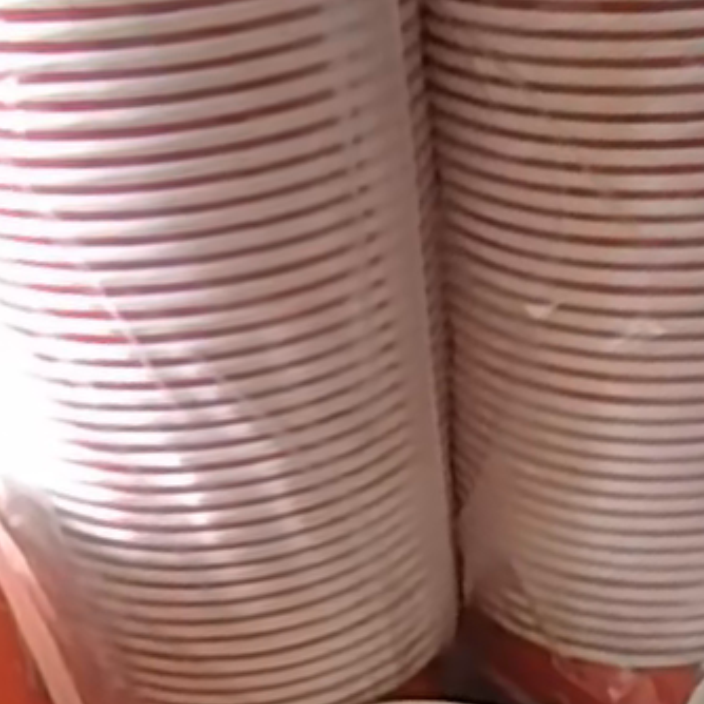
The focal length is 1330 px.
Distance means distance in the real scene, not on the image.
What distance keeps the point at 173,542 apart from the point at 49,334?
0.257 ft

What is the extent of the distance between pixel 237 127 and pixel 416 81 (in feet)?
0.29

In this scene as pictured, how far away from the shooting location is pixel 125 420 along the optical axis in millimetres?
421

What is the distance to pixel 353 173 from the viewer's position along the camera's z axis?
0.40m

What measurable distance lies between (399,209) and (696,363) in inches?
4.17

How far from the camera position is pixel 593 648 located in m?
0.48

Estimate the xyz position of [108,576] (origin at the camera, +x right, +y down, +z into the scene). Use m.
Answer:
(-0.082, 0.076, 0.447)

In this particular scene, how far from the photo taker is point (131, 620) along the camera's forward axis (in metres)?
0.45

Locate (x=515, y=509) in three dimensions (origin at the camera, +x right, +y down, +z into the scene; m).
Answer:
(0.058, 0.056, 0.470)

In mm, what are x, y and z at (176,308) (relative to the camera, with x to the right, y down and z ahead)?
(-51, -12, 401)

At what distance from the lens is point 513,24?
1.331 ft

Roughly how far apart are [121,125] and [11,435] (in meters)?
0.12

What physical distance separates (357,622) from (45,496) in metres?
0.12

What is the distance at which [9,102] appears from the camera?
1.238ft

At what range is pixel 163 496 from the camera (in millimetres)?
432

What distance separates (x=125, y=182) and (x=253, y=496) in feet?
0.36

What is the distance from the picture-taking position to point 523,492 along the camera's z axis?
1.522 ft

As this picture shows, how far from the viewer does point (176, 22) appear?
1.205ft
